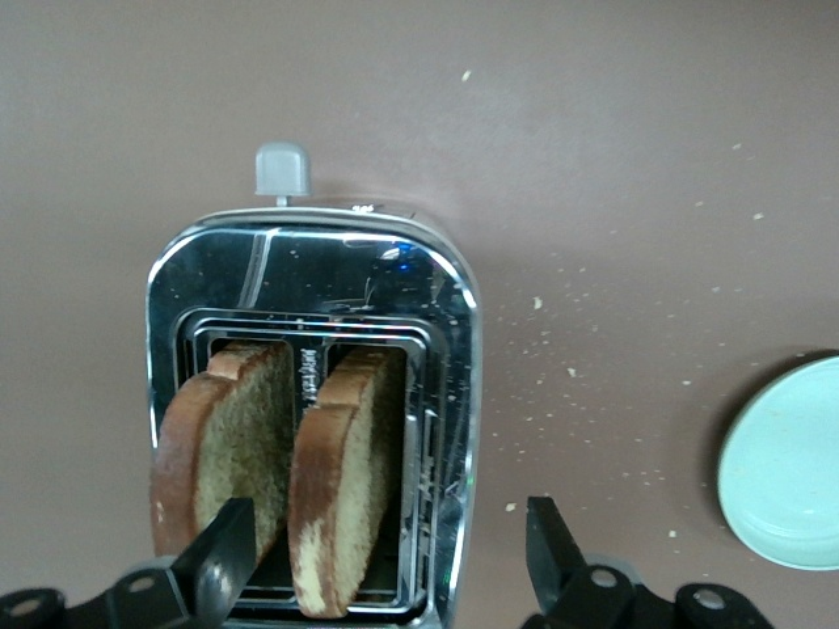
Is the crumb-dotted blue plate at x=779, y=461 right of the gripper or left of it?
Looks like right.
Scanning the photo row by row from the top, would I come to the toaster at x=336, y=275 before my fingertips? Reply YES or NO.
YES.
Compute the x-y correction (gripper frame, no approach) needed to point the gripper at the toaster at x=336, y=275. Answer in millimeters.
Move the gripper 27 millimeters left and 76 millimeters up.
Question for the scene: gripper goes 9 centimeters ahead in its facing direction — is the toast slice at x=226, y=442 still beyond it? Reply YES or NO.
NO
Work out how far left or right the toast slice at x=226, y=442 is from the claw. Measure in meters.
That's 0.07 meters left.
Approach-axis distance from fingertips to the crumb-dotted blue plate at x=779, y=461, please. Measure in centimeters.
Approximately 26 centimeters.
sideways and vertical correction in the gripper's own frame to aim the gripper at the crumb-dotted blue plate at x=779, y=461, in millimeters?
Move 317 millimeters right and 84 millimeters down.
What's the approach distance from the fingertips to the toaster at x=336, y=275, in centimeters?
6 centimeters along the approach axis.
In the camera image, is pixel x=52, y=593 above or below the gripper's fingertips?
Pixel x=52, y=593 appears below the gripper's fingertips in the camera image.
